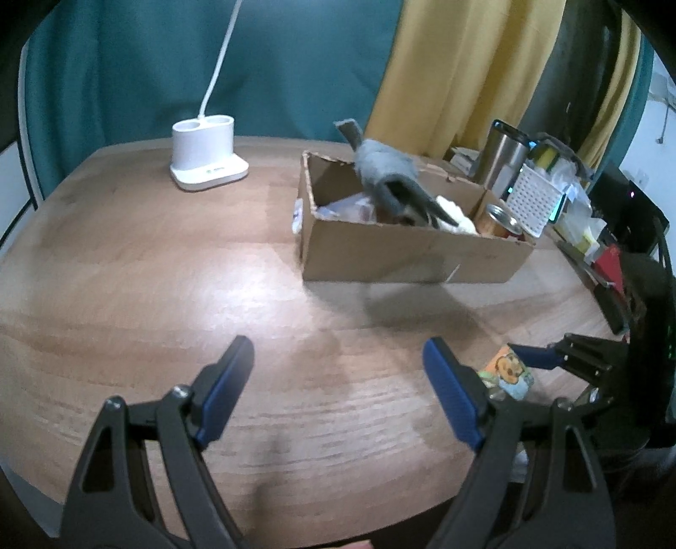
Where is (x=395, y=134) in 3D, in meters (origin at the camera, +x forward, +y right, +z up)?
(0.517, 0.130, 0.315)

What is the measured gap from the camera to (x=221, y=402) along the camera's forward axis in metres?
0.075

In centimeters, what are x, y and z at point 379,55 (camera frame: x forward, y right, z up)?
(36.2, 8.0, 42.1)

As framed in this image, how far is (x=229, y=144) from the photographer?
31.3 cm

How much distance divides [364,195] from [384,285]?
8.2 centimetres

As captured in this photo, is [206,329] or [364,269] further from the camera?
[364,269]

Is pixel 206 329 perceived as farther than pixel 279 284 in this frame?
No

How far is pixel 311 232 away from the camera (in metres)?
0.176

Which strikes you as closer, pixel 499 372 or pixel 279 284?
pixel 499 372

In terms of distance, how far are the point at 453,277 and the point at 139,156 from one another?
0.521 m

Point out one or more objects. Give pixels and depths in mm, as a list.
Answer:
- cardboard box [406, 249]: 200 mm
- tin can [501, 220]: 245 mm
- grey sock [385, 169]: 162 mm
- steel tumbler [505, 156]: 372 mm
- white perforated basket [537, 199]: 366 mm

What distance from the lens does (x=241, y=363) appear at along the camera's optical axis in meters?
0.097

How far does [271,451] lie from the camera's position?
11.9cm

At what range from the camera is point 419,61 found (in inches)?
14.52

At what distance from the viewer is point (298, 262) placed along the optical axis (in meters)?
0.231

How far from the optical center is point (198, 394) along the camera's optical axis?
0.069m

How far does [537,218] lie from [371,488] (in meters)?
0.508

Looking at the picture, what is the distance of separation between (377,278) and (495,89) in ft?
2.118
